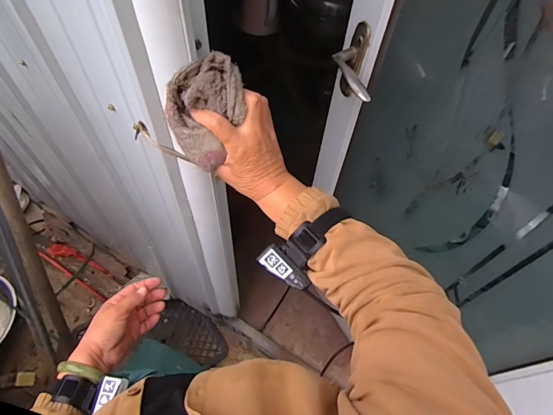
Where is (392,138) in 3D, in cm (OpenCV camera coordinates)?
(21.2, -12.8, 69.7)

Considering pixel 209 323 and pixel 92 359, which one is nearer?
pixel 92 359

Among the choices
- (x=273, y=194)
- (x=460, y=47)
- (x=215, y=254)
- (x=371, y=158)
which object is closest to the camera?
(x=273, y=194)

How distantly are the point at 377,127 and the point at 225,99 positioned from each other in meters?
0.395

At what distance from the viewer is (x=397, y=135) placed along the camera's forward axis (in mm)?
684

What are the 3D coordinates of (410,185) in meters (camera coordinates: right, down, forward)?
(0.250, -0.042, 0.717)

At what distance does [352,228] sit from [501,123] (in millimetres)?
264

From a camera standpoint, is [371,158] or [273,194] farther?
[371,158]

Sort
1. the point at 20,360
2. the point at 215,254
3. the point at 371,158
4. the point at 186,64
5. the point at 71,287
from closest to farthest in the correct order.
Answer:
the point at 186,64 → the point at 371,158 → the point at 215,254 → the point at 20,360 → the point at 71,287

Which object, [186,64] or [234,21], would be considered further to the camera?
[234,21]

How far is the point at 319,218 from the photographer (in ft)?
1.428

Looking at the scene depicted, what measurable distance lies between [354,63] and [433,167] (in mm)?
227

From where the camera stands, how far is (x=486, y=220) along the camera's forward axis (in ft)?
1.967

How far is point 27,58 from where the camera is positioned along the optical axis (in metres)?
0.591

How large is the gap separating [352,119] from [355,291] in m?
0.451

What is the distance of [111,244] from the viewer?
1.456 m

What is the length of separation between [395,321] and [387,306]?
0.018 meters

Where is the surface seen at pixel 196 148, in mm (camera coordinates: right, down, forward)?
(-99, -72, 443)

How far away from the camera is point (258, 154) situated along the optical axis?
447 mm

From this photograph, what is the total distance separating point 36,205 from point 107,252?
17.77 inches

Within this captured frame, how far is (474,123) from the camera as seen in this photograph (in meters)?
0.548

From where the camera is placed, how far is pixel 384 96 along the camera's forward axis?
67.2cm

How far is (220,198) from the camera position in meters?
0.680
